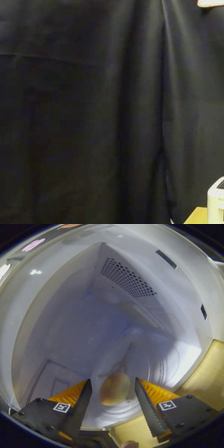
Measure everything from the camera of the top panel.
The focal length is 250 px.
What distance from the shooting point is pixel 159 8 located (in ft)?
3.31

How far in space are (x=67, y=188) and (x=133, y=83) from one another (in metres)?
0.47

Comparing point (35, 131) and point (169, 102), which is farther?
point (169, 102)

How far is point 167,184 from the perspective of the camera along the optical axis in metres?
0.91

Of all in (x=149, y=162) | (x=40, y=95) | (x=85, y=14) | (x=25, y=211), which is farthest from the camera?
(x=149, y=162)

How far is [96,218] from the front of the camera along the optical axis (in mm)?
641

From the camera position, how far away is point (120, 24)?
0.84 m

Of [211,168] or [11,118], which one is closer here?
[11,118]

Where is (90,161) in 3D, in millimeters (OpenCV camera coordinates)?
(-64, 151, 677)

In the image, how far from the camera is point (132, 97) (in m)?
0.86

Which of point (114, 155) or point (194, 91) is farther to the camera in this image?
point (194, 91)

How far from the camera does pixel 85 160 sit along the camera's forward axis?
66.5cm

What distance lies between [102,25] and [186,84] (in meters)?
0.41

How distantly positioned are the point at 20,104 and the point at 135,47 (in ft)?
1.70

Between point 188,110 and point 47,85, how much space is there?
1.762ft

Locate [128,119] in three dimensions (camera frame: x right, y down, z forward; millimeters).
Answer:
(55, 30, 839)

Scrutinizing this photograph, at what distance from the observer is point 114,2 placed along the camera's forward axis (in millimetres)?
833

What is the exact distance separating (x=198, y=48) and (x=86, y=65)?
1.529 feet

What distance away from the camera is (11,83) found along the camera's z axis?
0.54 meters

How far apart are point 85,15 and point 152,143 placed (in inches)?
21.58

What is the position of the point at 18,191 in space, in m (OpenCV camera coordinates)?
(-0.227, 0.186, 0.513)

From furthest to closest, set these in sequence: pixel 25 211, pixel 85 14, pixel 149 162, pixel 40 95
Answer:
pixel 149 162, pixel 85 14, pixel 40 95, pixel 25 211

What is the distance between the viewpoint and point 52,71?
2.054 feet
